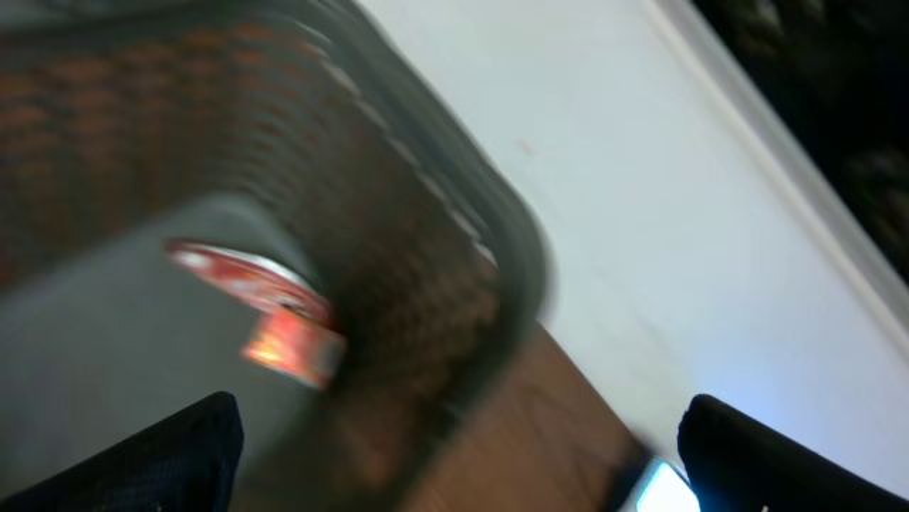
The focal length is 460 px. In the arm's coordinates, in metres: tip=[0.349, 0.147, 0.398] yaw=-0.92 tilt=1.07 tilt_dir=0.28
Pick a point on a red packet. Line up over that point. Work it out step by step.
Red packet: at (294, 347)
Going straight down, the gripper lands at: (197, 483)
Error right in the picture ≈ 0.048 m
Error up in the picture ≈ 0.113 m
Picture right, in the arm's axes = (cos(yaw), sin(yaw)) = (cos(-0.92), sin(-0.92)) = (0.606, -0.796)
Picture up, in the arm's axes = (-sin(yaw), cos(yaw)) = (0.796, 0.606)
Move = error right × picture right + error up × picture up = 0.048 × (0.606, -0.796) + 0.113 × (0.796, 0.606) = (0.119, 0.030) m
New position = tip + move = (0.349, 0.147) + (0.119, 0.030) = (0.468, 0.177) m
Distance to move = √(0.119² + 0.030²) = 0.123 m
Lined up to begin with (within 0.02 m)? 0.123 ≥ 0.02, so no
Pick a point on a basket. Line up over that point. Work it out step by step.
Basket: at (178, 101)
Going straight down, the gripper lands at: (197, 483)
Error right in the picture ≈ -0.092 m
Error up in the picture ≈ 0.234 m
Picture right, in the arm's axes = (cos(yaw), sin(yaw)) = (cos(-0.92), sin(-0.92)) = (0.606, -0.796)
Picture up, in the arm's axes = (-sin(yaw), cos(yaw)) = (0.796, 0.606)
Move = error right × picture right + error up × picture up = -0.092 × (0.606, -0.796) + 0.234 × (0.796, 0.606) = (0.131, 0.215) m
New position = tip + move = (0.349, 0.147) + (0.131, 0.215) = (0.480, 0.362) m
Distance to move = √(0.131² + 0.215²) = 0.252 m
Lined up to begin with (within 0.02 m)? 0.252 ≥ 0.02, so no
